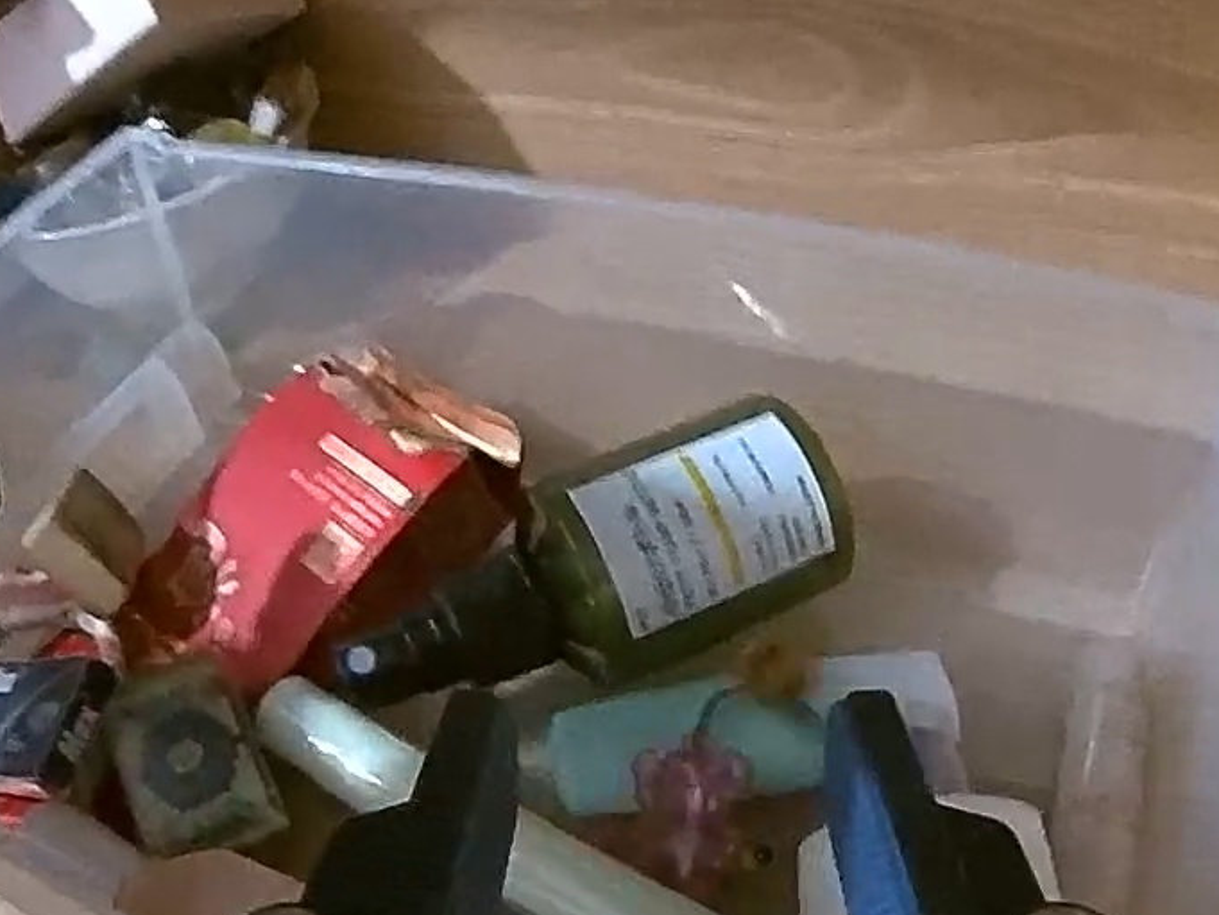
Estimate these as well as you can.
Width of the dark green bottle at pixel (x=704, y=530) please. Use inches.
1.5 inches
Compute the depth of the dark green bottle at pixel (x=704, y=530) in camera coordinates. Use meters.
0.191 meters
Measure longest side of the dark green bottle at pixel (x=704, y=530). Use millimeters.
97 millimeters
